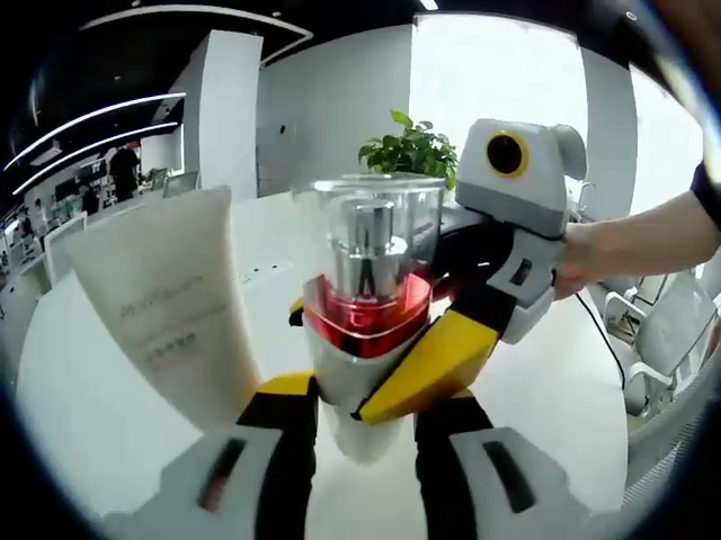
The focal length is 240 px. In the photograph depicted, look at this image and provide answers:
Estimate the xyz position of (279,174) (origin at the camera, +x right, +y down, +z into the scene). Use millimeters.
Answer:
(-1219, -1369, 3074)

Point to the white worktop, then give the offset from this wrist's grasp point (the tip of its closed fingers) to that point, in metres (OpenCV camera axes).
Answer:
(540, 381), offset (0.202, 0.077, 0.069)

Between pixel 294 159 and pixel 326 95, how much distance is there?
3.226ft

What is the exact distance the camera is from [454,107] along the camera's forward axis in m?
1.762

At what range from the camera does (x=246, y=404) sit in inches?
3.29

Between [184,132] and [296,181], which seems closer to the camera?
[184,132]

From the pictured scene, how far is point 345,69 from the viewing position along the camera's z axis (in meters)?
2.018

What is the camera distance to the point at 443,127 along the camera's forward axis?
1919 millimetres

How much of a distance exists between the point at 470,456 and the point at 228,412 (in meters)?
0.094

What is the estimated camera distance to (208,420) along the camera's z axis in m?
0.071

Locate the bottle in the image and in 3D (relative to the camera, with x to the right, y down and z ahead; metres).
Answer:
(366, 326), at (0.001, 0.016, 0.065)

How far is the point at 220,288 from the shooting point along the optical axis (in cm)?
6.6

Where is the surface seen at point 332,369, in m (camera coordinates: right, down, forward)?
(-0.011, 0.033, 0.074)

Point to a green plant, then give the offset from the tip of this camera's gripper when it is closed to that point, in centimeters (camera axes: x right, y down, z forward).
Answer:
(412,146), offset (16.7, -47.2, 60.0)

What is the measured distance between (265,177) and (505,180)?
376.7cm

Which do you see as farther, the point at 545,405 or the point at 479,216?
the point at 545,405

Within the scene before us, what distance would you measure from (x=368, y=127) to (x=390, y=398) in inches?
105.65

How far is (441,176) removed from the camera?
0.740m

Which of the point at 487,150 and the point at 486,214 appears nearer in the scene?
the point at 487,150

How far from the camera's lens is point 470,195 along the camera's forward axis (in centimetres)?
13.5

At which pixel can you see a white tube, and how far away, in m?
(169, 304), 0.053 m
